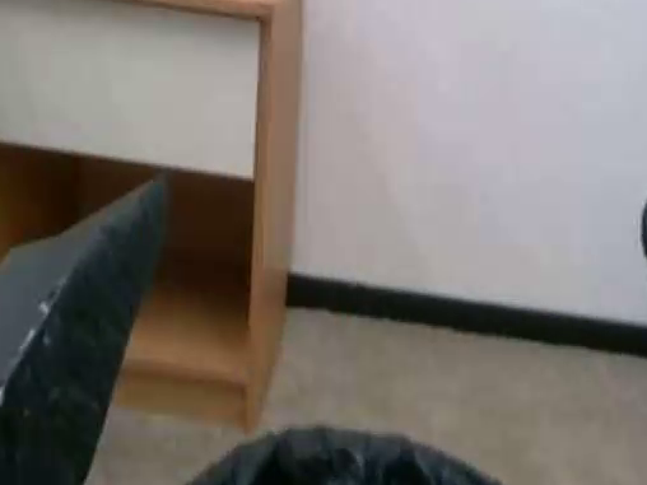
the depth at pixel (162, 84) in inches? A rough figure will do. 30
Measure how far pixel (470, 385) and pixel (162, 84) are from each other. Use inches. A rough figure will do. 23
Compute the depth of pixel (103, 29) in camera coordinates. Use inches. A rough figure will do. 30
